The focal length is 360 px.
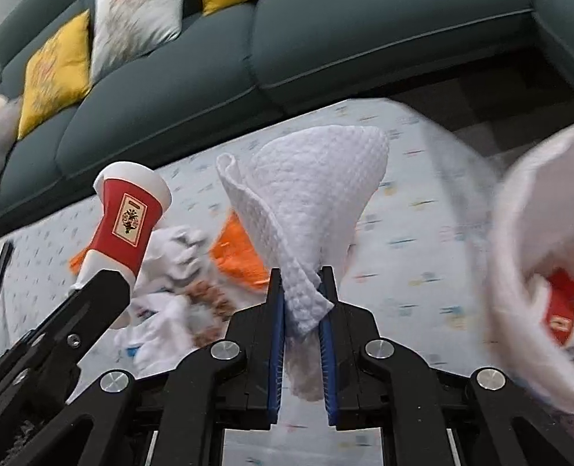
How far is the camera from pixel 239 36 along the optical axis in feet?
2.610

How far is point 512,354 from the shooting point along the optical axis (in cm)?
19.9

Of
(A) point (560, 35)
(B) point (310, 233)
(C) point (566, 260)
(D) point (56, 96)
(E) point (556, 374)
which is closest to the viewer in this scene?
(B) point (310, 233)

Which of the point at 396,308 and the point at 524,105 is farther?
the point at 524,105

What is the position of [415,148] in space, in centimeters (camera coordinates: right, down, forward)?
(12.8, -8.2, 33.6)

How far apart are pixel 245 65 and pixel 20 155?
3.187 feet

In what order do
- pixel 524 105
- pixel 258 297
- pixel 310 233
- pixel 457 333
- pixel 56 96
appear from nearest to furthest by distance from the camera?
pixel 310 233
pixel 457 333
pixel 258 297
pixel 524 105
pixel 56 96

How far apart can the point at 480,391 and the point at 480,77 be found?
1.117 metres

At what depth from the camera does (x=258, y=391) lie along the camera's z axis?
7.3 centimetres

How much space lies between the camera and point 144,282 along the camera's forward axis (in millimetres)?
358

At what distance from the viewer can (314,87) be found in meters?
0.761

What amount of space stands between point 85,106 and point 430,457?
1.247 meters

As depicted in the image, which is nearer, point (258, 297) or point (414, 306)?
point (414, 306)

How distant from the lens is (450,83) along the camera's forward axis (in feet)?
3.073

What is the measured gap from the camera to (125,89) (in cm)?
90.1

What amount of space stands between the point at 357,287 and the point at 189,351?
0.150m

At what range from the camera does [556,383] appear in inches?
6.35

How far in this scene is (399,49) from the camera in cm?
67.1

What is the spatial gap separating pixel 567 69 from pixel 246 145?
69.4cm

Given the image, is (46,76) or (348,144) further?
(46,76)

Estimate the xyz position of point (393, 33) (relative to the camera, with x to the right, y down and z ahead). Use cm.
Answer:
(22.2, -41.4, 64.7)

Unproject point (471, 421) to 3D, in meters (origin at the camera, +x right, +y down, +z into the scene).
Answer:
(0.040, 0.043, 0.064)

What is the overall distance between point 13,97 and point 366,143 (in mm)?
1911
